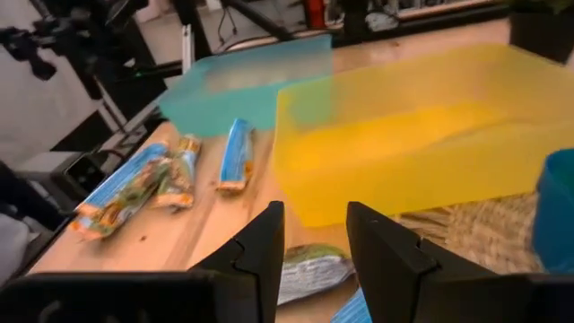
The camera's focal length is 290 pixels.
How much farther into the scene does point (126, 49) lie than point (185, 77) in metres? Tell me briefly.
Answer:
Around 0.252 m, I think.
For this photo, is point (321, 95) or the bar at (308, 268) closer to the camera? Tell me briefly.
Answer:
The bar at (308, 268) is closer.
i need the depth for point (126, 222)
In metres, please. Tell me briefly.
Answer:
Around 0.323 m.
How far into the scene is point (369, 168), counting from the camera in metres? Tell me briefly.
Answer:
I'd estimate 0.211 m.
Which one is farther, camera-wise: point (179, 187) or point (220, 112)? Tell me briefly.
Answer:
Point (220, 112), by depth.
